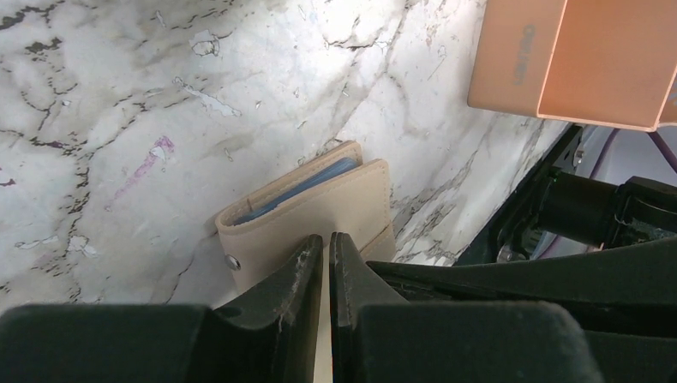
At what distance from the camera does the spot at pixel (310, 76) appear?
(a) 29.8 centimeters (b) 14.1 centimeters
(b) 14.1 centimeters
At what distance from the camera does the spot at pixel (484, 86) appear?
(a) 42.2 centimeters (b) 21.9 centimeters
(b) 21.9 centimeters
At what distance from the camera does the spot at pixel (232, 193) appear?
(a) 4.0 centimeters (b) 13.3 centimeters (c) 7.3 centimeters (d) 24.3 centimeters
(b) 13.3 centimeters
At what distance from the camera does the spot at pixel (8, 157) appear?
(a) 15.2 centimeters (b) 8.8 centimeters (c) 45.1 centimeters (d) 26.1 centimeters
(b) 8.8 centimeters
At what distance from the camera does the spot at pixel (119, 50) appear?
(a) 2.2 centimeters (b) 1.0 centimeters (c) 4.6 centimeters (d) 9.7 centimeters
(d) 9.7 centimeters
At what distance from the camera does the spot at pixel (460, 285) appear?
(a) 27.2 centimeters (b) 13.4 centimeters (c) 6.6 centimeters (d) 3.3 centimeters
(b) 13.4 centimeters
